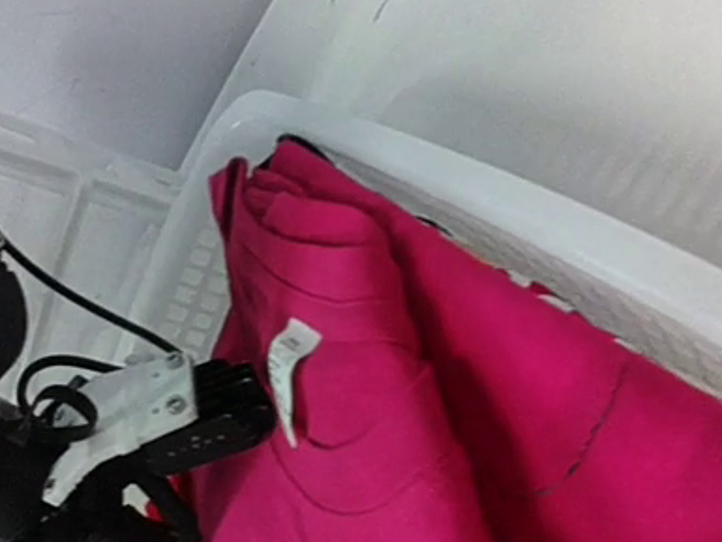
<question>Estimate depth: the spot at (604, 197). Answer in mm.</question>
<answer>Roughly 258 mm.</answer>
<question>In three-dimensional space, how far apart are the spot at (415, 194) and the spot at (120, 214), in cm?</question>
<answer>Just about 21.3 cm.</answer>
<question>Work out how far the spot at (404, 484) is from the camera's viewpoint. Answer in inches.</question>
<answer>About 6.4 in from the camera.</answer>
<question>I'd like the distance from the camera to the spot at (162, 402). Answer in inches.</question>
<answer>It's roughly 9.0 in from the lens.</answer>
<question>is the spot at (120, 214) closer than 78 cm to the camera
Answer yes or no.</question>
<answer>yes</answer>
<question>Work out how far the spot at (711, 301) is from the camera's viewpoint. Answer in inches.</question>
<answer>4.9 in from the camera.</answer>
